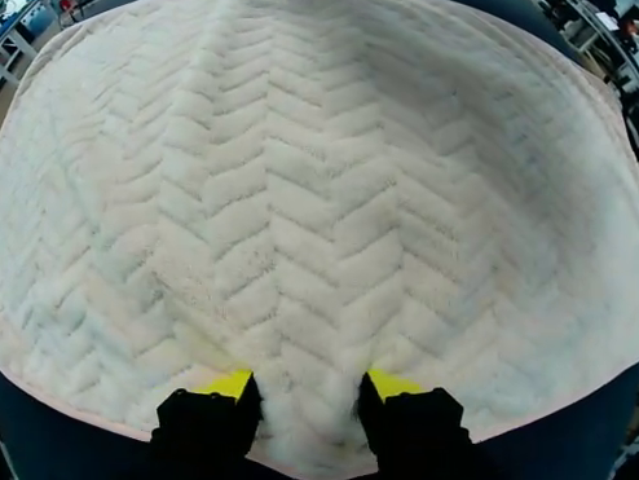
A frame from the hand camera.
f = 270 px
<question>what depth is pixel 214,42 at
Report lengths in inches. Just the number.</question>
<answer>5</answer>
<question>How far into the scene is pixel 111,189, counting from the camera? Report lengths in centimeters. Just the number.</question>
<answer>10</answer>
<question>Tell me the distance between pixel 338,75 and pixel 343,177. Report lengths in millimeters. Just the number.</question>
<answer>60</answer>
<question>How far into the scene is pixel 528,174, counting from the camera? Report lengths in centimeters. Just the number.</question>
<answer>12</answer>
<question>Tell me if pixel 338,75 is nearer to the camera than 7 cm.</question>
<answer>No.</answer>
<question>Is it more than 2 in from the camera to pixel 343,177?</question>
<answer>Yes.</answer>
